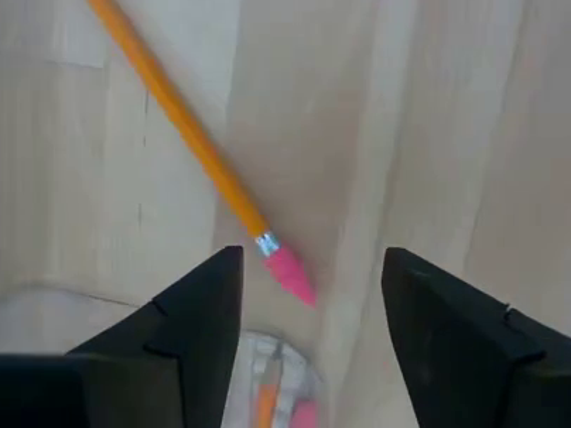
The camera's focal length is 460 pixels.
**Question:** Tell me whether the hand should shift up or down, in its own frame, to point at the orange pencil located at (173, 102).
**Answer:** You'd move up.

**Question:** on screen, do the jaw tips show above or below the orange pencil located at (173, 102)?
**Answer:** In the 2D image, the jaw tips are below the orange pencil located at (173, 102).

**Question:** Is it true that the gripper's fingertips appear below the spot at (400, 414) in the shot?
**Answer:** No.

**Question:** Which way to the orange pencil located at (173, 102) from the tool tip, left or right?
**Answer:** Going by the photo, left.

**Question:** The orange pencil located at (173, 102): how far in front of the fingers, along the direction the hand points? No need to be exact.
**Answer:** About 7 cm, forward only.

